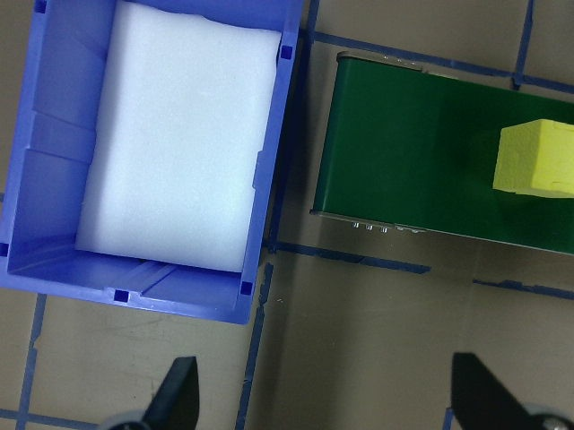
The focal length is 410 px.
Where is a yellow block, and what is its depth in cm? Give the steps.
Pixel: (534, 163)
Endpoints: (533, 121), (533, 194)
Size in pixels = 194 − 121 = 73 px
Real size ≈ 6.2 cm
Distance from the camera = focal length × real size ÷ size in pixels = 410 × 6.2 ÷ 73 = 34.8 cm
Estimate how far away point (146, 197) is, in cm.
41.6
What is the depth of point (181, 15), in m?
0.41
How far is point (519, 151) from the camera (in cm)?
36.4
